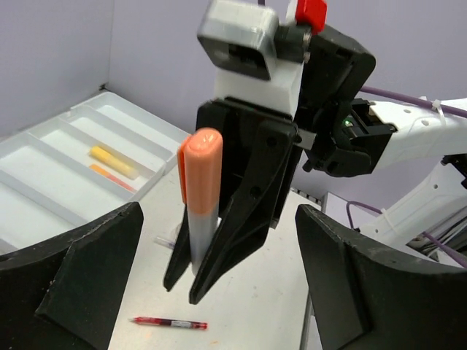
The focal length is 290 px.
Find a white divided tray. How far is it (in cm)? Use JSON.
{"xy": [52, 193], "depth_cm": 53.7}
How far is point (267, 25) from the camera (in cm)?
14.6
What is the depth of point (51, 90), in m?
0.688
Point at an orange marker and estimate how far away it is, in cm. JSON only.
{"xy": [200, 153], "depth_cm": 12.5}
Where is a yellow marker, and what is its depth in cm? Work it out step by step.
Location: (101, 154)
Opposite edges: (91, 149), (137, 176)
Apparent size = sqrt((137 - 91)**2 + (176 - 149)**2) = 53 px
Real size ~ 11.8 cm
Distance = focal length * real size / apparent size = 290 * 11.8 / 53 = 64.6 cm
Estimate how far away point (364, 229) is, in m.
0.520
